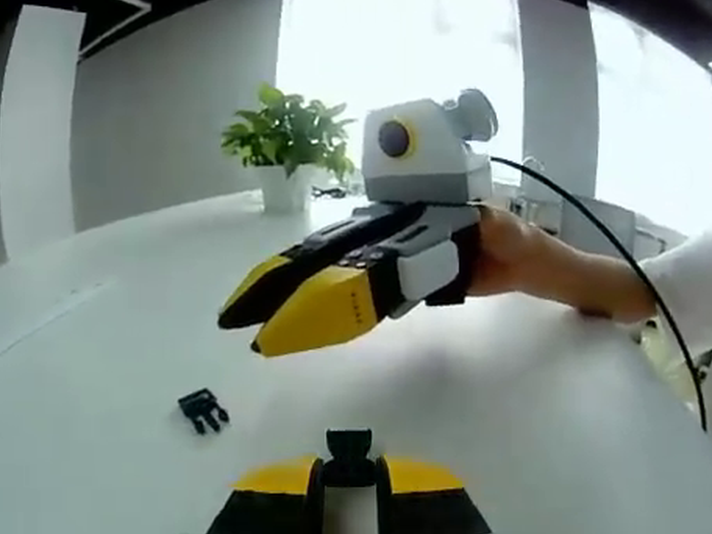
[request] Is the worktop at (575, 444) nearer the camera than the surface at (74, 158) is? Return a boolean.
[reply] true
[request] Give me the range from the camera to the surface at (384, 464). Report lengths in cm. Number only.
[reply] 9.5
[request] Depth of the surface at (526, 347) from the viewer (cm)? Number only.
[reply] 23.2
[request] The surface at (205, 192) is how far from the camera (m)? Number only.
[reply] 2.332
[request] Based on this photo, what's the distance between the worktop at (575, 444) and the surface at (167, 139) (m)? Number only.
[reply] 2.915
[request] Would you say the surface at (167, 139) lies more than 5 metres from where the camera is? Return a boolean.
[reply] false
